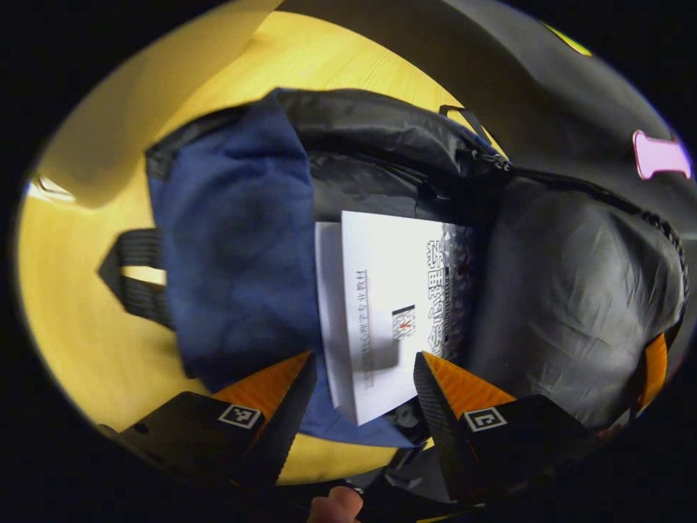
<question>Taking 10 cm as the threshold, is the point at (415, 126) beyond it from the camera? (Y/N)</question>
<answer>Y</answer>
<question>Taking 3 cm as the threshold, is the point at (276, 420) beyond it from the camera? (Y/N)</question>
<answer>Y</answer>
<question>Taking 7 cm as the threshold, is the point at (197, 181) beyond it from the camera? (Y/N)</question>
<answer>Y</answer>
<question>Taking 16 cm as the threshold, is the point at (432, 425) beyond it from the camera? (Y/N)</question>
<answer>N</answer>
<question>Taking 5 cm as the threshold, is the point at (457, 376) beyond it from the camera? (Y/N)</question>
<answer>Y</answer>
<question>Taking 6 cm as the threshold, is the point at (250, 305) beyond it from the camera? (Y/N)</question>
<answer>Y</answer>
